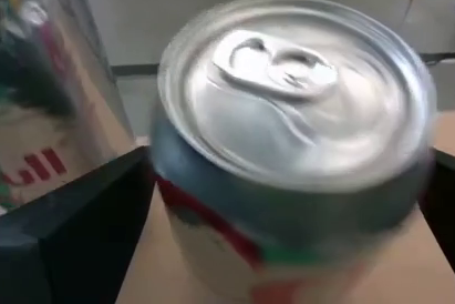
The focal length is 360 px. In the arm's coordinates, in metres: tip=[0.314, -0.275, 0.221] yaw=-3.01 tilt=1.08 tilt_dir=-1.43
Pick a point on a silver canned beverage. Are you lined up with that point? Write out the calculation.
Silver canned beverage: at (293, 128)
Spot straight below the gripper: (292, 165)
Error right in the picture ≈ -0.002 m
Error up in the picture ≈ -0.011 m (as if seen from straight overhead; perspective puts the point's pixel above the landing spot)
Picture right, in the arm's axes = (cos(yaw), sin(yaw)) = (cos(-3.01), sin(-3.01)) = (-0.991, -0.131)
Picture up, in the arm's axes = (-sin(yaw), cos(yaw)) = (0.131, -0.991)
Move = error right · picture right + error up · picture up = -0.002 · (-0.991, -0.131) + (-0.011) · (0.131, -0.991) = (0.001, 0.011) m
New position = tip + move = (0.314, -0.275) + (0.001, 0.011) = (0.315, -0.264) m
Distance to move = √(0.001² + 0.011²) = 0.011 m
Lined up (within 0.02 m)? 0.011 < 0.02, so yes
